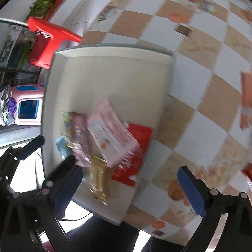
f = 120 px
Need to know if pixel x=194, y=136 is further from the camera than pixel x=68, y=126. Reply YES or NO. -> NO
Tell me which of pixel x=143, y=228 and the red packet at x=138, y=151 is more distant from the lens. -> pixel x=143, y=228
Distance from camera: which is greater, the pink cranberry packet at x=113, y=133 or pixel x=55, y=66? -> pixel x=55, y=66
I want to know how far pixel x=111, y=86 is from the camera. A rough figure will do. -> about 17 cm
The pink cranberry packet at x=113, y=133 to the red packet at x=138, y=151, how far? A rough figure will do. -> about 4 cm
Find the distance between pixel x=111, y=86 and pixel x=194, y=136. A rough figure will do. -> about 14 cm
